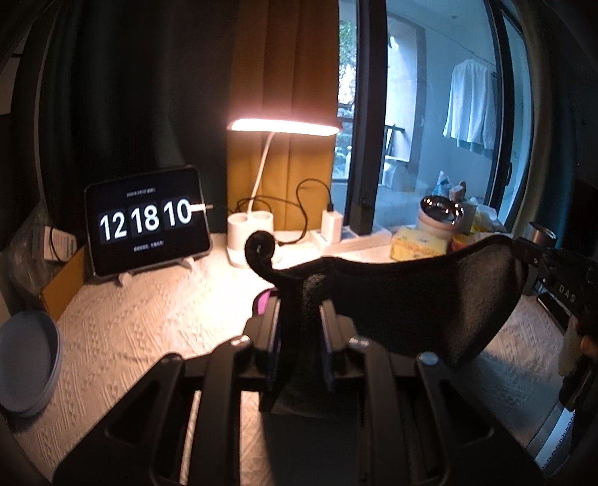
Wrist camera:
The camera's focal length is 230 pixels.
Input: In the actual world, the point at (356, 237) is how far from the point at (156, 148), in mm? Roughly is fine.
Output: 458
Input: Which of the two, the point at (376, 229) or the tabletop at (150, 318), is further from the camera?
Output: point at (376, 229)
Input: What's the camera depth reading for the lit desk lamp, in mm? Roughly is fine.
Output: 426
